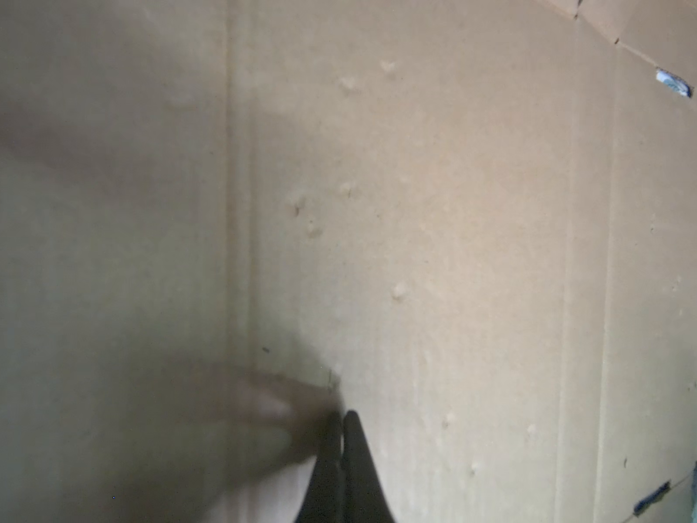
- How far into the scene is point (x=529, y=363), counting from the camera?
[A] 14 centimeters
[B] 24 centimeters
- A
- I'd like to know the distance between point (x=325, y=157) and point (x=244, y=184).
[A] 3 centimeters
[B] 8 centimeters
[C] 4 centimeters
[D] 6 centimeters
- A
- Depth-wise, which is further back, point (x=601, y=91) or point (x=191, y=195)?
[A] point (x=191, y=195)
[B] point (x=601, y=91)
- B
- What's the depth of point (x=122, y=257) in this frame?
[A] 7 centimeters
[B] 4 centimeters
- A
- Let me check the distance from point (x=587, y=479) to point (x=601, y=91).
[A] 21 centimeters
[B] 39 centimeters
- A
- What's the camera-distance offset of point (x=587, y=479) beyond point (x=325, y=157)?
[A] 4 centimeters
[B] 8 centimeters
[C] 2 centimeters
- B
